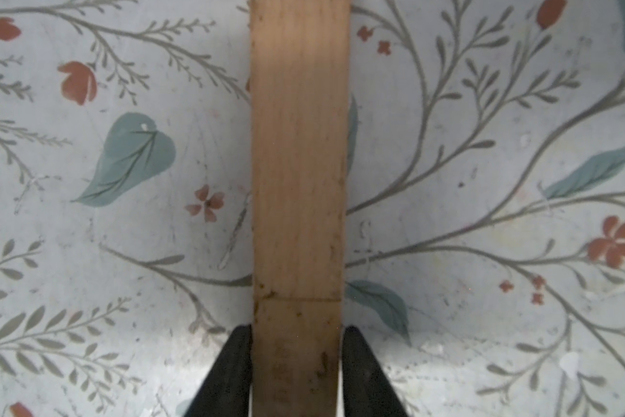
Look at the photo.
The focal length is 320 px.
Need to align with the plank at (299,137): what's my horizontal and vertical correction?
(1) left 0 cm and up 6 cm (2) left 0 cm and down 6 cm
(1)
